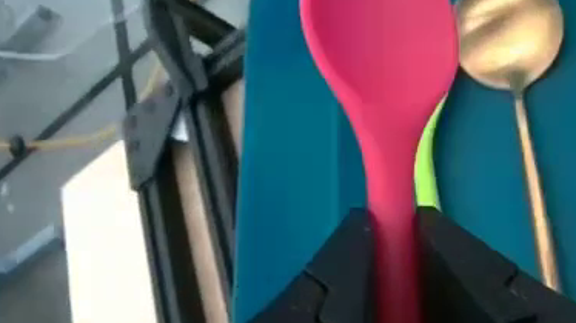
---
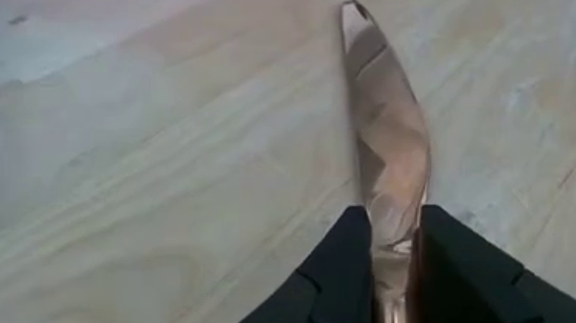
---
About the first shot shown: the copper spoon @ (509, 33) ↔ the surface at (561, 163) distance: 60 mm
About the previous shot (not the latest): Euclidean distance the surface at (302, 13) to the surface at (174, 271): 247 mm
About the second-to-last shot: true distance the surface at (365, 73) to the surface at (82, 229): 356 mm
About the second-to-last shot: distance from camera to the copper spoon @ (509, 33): 202 mm
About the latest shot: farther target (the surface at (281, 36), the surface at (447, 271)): the surface at (281, 36)
